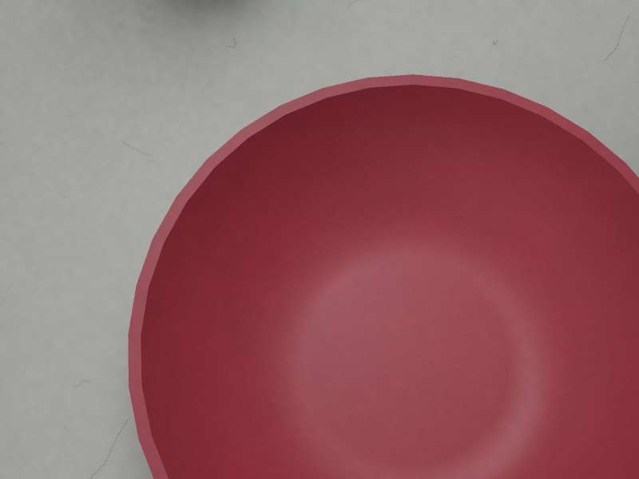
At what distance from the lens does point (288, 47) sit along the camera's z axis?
0.25 meters

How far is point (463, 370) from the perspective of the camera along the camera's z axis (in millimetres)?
212

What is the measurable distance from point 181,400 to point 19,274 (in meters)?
0.07

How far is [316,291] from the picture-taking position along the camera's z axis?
0.715 feet

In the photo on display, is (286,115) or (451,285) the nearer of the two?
(286,115)

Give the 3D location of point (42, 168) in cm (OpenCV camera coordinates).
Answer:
(-8.4, -2.1, 23.2)

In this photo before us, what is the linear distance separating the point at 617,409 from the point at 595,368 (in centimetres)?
1.2

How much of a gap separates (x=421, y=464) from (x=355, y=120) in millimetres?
94

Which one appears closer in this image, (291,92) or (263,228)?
(263,228)

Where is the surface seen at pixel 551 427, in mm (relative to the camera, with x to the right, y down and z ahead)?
(62, 50, 204)

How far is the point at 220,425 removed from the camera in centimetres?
19.5

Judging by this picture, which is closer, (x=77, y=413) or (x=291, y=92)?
(x=77, y=413)

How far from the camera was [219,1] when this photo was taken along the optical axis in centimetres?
25.1

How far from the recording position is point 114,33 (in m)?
0.25

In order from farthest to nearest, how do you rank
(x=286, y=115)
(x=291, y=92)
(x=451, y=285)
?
(x=291, y=92) > (x=451, y=285) > (x=286, y=115)

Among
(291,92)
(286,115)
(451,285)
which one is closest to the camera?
(286,115)

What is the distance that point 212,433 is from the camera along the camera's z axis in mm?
191

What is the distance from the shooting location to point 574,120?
240 millimetres

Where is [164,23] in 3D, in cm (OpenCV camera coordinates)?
(-5.0, -7.0, 24.8)

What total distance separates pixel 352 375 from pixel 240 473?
41mm

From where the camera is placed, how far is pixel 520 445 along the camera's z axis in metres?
0.20

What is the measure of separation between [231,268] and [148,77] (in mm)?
75

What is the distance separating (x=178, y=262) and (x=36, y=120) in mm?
80
